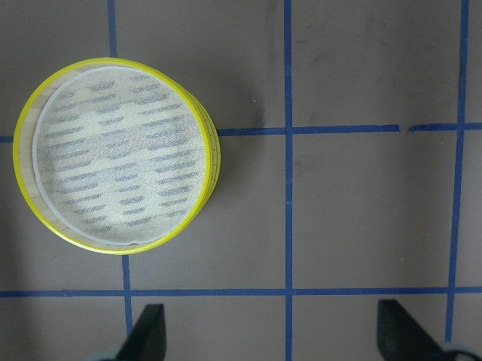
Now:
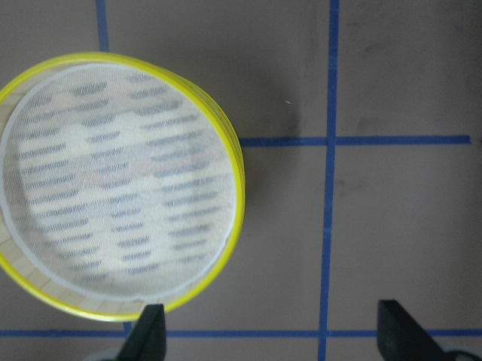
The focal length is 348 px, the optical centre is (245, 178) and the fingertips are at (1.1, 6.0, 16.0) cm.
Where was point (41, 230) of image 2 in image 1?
[62, 192]
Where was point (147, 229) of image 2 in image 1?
[142, 189]
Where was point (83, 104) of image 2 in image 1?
[98, 97]
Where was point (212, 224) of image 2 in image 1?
[191, 185]
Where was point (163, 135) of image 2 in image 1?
[155, 119]
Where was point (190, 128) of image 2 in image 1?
[175, 114]
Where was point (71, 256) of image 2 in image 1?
[84, 212]
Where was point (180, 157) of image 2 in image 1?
[167, 135]
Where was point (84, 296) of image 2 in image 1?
[93, 240]
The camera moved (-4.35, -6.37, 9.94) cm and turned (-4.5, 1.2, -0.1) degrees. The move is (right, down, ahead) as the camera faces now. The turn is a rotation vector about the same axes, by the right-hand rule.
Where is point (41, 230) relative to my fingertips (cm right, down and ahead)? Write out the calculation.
Match in image 1: (62, 192)
Lens distortion: small
Corrected for the turn = (62, 192) rotated by (4.5, -1.2, 0.1) degrees = (53, 164)
Shift in y = 164 - 230 = -66 px
Pixels from centre = 164 - 178 = -14 px
Depth = (focal length * move down - pixels from centre * move ahead) / shift = (348 * (-6.37) - (-14) * 9.94) / (-66) = (-2216.76 - (-139.16)) / (-66) = -2077.6 / (-66) = 31.5 cm
Right of the camera = (x - centre x) * depth / focal length = (41 - 245) * 31.5 / 348 = -18.5 cm
Down from the camera = (y - centre y) * depth / focal length = (230 - 178) * 31.5 / 348 = 4.7 cm
From the fingertips = (right, down, depth) - fingertips = (-18.5, 4.7, 31.5) - (1.1, 6.0, 16.0) = (-19.6, -1.3, 15.5) cm
Would closing now pinch that exact spot? no
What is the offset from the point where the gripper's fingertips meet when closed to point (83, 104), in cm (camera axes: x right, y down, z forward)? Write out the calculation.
Match in image 1: (98, 97)
Lens distortion: small
Corrected for the turn = (98, 97) rotated by (4.5, -1.2, 0.1) degrees = (86, 66)
Shift in y = 66 - 104 = -38 px
Pixels from centre = 66 - 178 = -112 px
Depth = (focal length * move down - pixels from centre * move ahead) / shift = (348 * (-6.37) - (-112) * 9.94) / (-38) = (-2216.76 - (-1113.28)) / (-38) = -1103.48 / (-38) = 29.0 cm
Right of the camera = (x - centre x) * depth / focal length = (83 - 245) * 29.0 / 348 = -13.5 cm
Down from the camera = (y - centre y) * depth / focal length = (104 - 178) * 29.0 / 348 = -6.2 cm
From the fingertips = (right, down, depth) - fingertips = (-13.5, -6.2, 29.0) - (1.1, 6.0, 16.0) = (-14.6, -12.2, 13.0) cm
Would closing now pinch that exact spot? no
